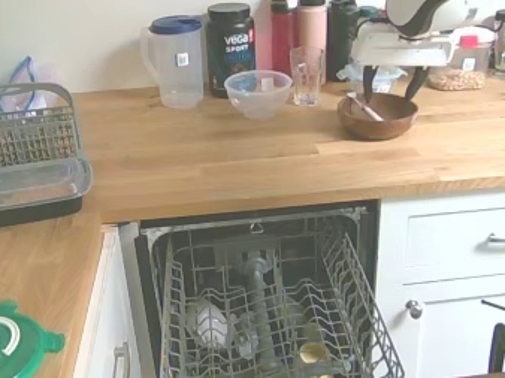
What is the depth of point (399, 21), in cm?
96.1
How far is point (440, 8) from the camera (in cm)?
92.4
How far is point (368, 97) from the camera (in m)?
1.209
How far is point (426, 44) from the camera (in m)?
1.140
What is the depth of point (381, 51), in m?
1.135
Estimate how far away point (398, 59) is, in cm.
115.0
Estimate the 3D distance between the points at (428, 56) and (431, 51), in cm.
1.1
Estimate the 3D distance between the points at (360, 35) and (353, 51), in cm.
3.9
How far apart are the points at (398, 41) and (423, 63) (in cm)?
8.1
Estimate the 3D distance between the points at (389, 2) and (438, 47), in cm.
23.3
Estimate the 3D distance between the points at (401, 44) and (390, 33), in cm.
3.7
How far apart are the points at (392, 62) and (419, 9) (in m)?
0.235
